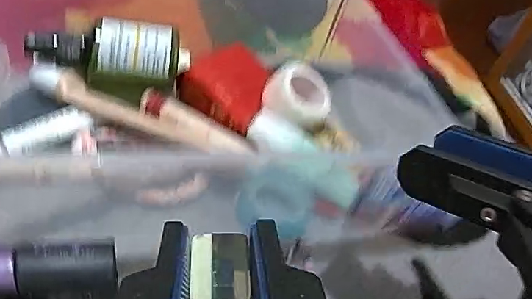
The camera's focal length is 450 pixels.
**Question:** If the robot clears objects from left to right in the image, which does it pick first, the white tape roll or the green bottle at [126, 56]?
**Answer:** the green bottle

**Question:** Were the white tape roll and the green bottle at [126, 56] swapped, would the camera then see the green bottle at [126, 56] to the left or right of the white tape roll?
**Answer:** right

